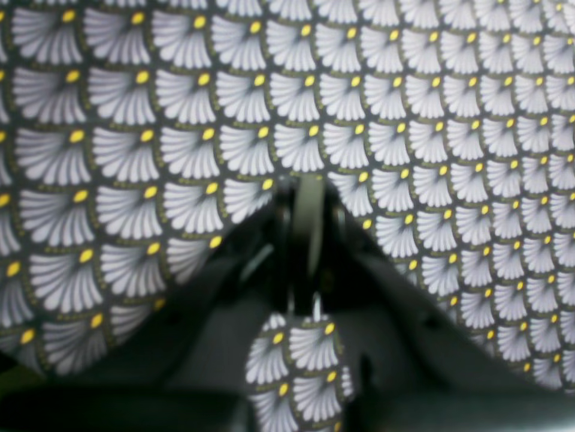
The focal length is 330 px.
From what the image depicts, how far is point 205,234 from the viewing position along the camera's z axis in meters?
0.165

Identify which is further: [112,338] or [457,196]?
[457,196]

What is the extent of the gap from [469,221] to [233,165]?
15.2 centimetres

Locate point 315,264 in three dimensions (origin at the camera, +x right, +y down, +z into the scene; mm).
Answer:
(9, 15, 102)

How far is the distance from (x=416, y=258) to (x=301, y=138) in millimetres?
99

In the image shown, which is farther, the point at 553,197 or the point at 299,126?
the point at 553,197

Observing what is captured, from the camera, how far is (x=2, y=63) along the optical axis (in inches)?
5.69

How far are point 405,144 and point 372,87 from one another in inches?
1.57

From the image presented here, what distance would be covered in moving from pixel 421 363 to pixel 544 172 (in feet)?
0.786

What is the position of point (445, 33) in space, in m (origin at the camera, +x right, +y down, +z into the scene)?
(0.103, -0.118, 0.208)

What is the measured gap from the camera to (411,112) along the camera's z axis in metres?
0.199

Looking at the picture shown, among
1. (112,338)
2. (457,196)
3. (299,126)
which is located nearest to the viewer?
(112,338)

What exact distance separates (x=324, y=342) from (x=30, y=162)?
0.165 meters

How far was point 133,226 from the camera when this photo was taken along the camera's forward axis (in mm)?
156

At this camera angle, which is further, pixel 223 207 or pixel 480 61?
pixel 480 61

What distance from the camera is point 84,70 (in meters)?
0.153

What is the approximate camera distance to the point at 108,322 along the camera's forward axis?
15.0 centimetres

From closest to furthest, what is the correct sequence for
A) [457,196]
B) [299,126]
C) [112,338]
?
1. [112,338]
2. [299,126]
3. [457,196]

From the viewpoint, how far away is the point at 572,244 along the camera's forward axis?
0.228 meters

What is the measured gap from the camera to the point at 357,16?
0.193m

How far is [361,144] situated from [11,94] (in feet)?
0.558

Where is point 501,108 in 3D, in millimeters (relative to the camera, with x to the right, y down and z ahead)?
(146, -73, 217)

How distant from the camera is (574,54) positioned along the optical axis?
9.31 inches
